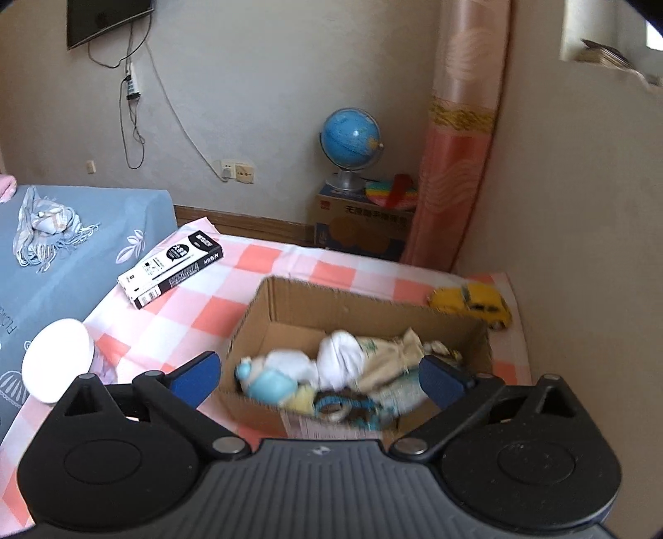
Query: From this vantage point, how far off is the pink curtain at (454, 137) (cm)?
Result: Roughly 62.2 centimeters from the viewpoint.
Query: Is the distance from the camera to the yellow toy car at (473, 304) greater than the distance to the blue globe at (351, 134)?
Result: Nope
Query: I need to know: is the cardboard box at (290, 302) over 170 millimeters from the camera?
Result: Yep
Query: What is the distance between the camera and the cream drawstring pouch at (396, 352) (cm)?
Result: The cream drawstring pouch at (396, 352) sits about 29.8 centimeters away.
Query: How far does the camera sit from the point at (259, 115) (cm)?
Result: Depth: 112.0 centimeters.
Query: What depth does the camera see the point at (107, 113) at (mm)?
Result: Roughly 1212 millimeters from the viewpoint.
